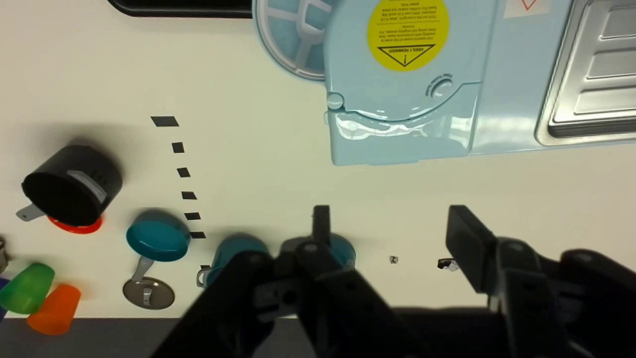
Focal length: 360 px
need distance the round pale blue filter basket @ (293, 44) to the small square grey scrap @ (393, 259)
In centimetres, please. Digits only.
55.3
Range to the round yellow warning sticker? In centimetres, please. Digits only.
29.7
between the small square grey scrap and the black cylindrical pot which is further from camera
small square grey scrap
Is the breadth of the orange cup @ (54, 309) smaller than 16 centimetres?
yes
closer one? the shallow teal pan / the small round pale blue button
small round pale blue button
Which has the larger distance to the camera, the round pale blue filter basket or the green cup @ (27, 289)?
green cup
